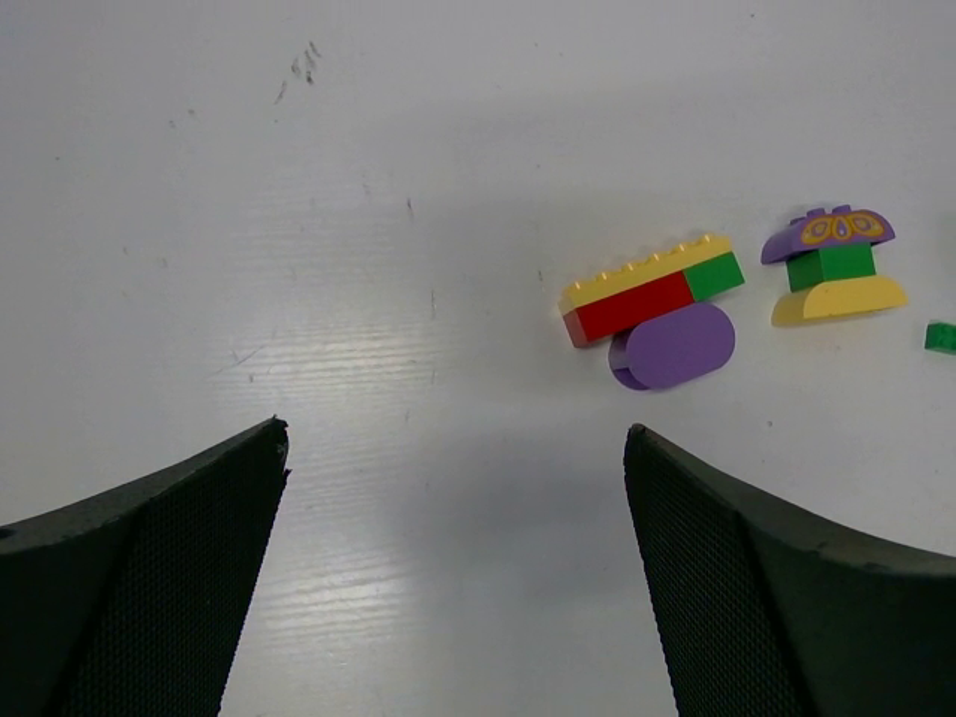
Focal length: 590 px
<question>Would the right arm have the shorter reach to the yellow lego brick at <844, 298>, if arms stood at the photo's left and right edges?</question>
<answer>yes</answer>
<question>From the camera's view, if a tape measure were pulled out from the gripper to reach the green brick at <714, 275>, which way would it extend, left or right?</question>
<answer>right</answer>
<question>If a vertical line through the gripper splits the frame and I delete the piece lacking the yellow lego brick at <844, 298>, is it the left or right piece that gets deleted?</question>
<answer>left</answer>
